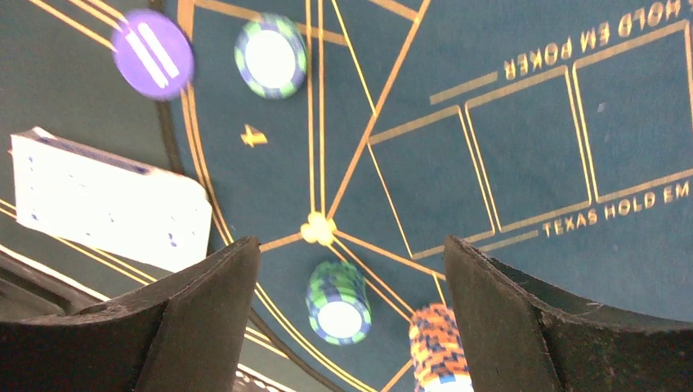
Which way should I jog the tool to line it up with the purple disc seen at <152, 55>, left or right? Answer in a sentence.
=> Compared with the jaws, the purple disc seen at <152, 55> is off to the left.
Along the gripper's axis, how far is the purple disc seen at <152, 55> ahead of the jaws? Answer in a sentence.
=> The along-axis distance from the fingertips to the purple disc seen at <152, 55> works out to 12.5 centimeters.
